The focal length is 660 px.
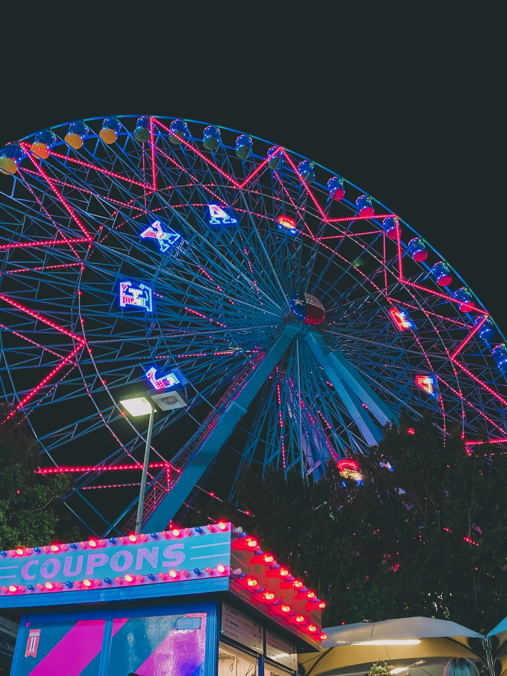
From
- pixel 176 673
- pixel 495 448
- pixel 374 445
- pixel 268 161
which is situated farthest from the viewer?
pixel 268 161

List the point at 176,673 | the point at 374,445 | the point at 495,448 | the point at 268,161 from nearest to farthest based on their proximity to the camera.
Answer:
the point at 176,673 < the point at 495,448 < the point at 374,445 < the point at 268,161

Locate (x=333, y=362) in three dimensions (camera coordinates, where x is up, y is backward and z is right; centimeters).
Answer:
(-72, -1955, 236)

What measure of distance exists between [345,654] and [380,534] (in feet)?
15.6

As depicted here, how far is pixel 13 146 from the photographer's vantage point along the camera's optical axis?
60.6 ft

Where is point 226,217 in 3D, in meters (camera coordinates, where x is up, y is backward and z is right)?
(3.77, -20.67, -0.83)

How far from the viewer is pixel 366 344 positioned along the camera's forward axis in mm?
21203

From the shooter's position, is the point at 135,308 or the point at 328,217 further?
the point at 328,217

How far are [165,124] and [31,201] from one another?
4980 mm

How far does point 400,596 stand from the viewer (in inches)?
490

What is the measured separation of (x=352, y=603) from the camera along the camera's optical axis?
40.8 feet

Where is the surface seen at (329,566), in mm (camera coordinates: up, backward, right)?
(-4540, -13180, 1508)

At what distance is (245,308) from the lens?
65.3 feet

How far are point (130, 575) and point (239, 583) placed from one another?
3.70ft

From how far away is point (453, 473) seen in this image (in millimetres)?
13156

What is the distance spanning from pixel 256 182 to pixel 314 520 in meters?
11.8

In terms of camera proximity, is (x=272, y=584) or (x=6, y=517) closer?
(x=272, y=584)

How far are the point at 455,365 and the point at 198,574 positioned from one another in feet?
57.6

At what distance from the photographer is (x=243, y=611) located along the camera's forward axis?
7.15 m

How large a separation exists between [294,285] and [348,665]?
43.0 ft

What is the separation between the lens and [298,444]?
65.8 ft

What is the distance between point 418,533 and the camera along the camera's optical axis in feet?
43.9

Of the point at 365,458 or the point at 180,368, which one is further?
the point at 180,368
